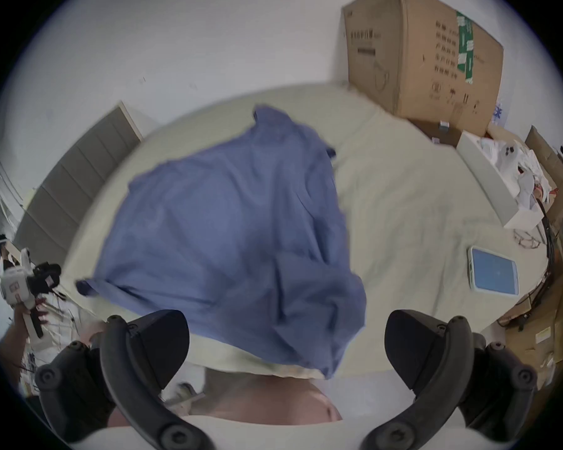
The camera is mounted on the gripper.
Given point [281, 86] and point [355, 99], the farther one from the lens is point [281, 86].
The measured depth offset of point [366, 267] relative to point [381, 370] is 7.5 cm.
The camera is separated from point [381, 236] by 22.4 cm.
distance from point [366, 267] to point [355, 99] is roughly 68.1 cm
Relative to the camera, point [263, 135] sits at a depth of 40.9 cm.
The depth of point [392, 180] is 28.0 cm.
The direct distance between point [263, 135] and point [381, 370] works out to 50.2 cm.
